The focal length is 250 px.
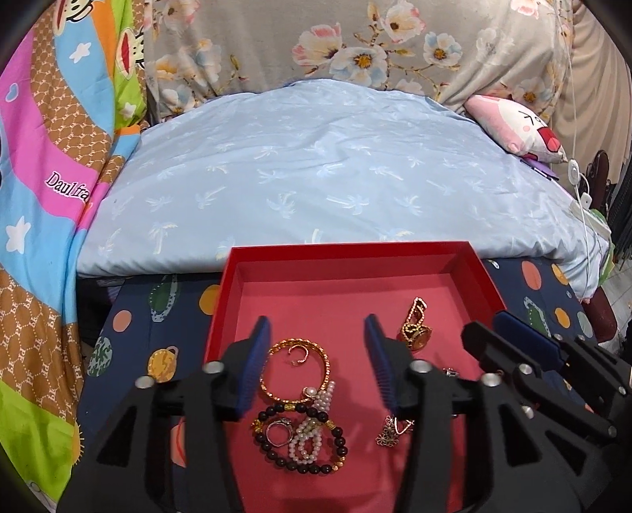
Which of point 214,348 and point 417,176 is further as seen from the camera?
point 417,176

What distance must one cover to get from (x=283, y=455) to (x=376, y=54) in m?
1.049

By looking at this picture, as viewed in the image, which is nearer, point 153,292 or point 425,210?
point 153,292

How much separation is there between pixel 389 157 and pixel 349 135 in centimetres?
12.0

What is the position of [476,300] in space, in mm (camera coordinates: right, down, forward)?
(160, 44, 204)

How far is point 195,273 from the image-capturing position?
0.253 meters

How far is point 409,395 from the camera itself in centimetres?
6.5

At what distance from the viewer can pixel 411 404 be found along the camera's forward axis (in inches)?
2.43

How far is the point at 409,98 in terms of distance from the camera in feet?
2.462

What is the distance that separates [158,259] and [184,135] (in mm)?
442

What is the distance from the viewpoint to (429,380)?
0.066 meters

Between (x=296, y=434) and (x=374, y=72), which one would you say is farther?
(x=374, y=72)

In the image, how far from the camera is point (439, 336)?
0.200 metres

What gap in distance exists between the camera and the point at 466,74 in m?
0.621

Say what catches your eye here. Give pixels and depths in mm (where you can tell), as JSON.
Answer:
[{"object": "red tray", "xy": [477, 279], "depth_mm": 203}, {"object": "silver ring", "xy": [279, 431]}, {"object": "dark bead bracelet", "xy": [301, 439]}, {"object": "small gold hoop earring", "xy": [297, 356]}, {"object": "pale blue pillow", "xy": [317, 165], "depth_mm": 352}]

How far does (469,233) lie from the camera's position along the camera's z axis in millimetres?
258

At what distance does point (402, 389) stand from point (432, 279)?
0.203m

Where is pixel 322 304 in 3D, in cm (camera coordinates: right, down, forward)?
(0.6, 4.5, 22.6)
